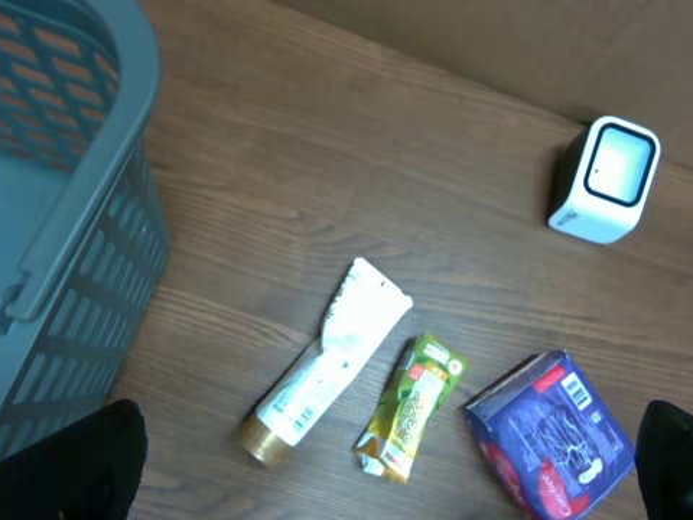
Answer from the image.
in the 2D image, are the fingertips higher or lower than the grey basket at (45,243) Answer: lower
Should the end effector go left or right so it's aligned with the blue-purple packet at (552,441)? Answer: right
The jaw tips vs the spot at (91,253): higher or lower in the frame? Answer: lower
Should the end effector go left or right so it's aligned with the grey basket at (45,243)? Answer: left
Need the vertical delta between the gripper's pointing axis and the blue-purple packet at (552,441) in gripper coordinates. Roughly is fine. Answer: 11 in down
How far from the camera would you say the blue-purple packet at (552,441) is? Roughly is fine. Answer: about 17 in
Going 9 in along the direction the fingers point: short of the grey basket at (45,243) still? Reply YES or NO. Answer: NO
